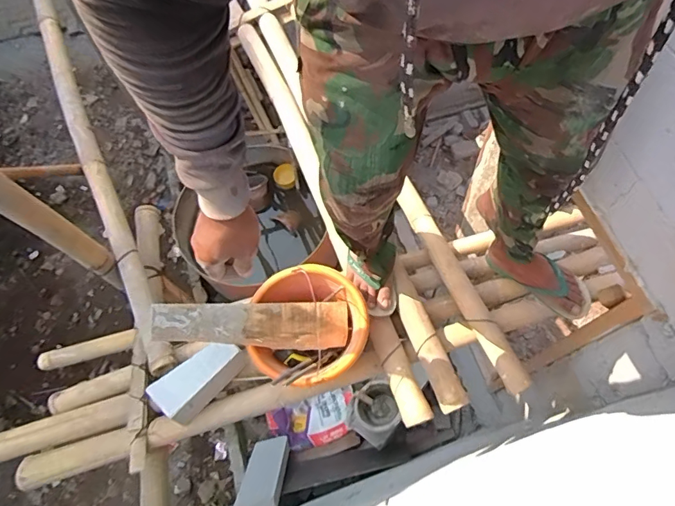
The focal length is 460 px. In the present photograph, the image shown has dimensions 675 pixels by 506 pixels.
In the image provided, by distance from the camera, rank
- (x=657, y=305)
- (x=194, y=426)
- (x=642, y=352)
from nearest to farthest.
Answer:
(x=657, y=305) → (x=642, y=352) → (x=194, y=426)

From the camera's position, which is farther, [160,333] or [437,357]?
[437,357]

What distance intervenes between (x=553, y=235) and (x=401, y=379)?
0.578 metres

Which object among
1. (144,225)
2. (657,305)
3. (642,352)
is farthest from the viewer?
(144,225)

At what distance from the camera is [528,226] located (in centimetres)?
96.7

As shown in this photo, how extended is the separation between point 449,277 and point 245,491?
2.058m

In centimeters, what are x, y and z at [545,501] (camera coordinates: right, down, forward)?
(53.0, 63.2, 111.8)

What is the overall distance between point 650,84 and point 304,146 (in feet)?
3.095

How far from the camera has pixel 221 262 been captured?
2.019 ft

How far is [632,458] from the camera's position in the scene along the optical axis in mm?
1022

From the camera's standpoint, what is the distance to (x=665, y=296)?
0.822m

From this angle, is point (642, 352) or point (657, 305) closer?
point (657, 305)

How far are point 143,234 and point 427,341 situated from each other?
89.8 cm

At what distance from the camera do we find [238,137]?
51.5 centimetres

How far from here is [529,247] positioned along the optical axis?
1.034m

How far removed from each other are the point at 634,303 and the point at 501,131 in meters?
0.523

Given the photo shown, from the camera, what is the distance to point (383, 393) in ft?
8.418

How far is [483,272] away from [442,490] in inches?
24.70

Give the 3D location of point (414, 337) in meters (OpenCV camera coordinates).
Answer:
(0.183, 0.198, 1.059)

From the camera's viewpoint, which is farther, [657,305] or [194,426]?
[194,426]

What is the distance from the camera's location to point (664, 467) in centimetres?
94.7

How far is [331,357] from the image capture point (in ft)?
3.468

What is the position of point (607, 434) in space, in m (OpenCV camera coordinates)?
(0.664, 0.447, 1.066)
